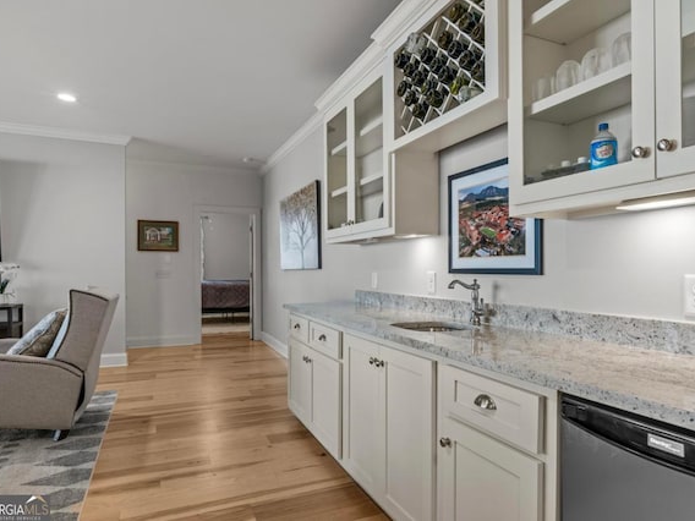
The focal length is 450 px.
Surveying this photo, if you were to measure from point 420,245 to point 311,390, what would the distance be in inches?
45.3

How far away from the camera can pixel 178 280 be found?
6364mm

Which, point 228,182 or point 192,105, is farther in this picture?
point 228,182

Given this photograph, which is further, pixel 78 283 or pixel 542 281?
pixel 78 283

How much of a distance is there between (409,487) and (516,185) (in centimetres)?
122

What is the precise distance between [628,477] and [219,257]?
1039 cm

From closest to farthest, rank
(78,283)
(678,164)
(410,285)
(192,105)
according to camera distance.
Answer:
(678,164) < (410,285) < (192,105) < (78,283)

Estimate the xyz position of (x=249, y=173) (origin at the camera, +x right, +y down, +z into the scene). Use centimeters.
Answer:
(-147, -131, 677)

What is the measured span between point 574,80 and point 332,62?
2111 millimetres

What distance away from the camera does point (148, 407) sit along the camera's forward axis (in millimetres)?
3654

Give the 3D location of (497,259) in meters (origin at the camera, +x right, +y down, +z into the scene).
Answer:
(0.70, 0.00, 2.06)

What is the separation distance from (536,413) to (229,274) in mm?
10121

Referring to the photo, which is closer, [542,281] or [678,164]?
[678,164]

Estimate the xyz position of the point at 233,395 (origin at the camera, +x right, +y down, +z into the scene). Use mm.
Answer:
(-997, 1183, 3953)

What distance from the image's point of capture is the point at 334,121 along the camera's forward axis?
3115mm

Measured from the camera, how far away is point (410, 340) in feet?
5.52

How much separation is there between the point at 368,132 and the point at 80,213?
387 cm

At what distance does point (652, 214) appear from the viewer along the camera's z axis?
55.7 inches

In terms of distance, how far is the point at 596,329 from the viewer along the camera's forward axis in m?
1.56

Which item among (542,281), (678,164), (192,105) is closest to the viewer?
(678,164)

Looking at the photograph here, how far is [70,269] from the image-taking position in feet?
16.5

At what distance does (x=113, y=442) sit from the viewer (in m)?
2.94

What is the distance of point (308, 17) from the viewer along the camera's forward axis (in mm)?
2574
